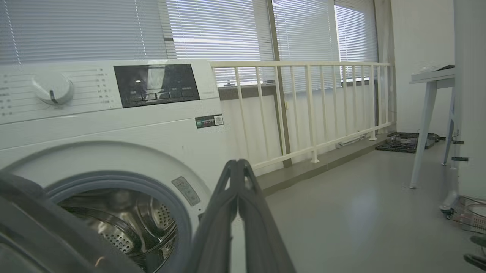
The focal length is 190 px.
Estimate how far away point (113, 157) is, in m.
0.343
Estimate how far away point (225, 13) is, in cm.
145.2
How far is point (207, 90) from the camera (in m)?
0.438
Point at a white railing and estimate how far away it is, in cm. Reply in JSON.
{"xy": [368, 106], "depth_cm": 223.1}
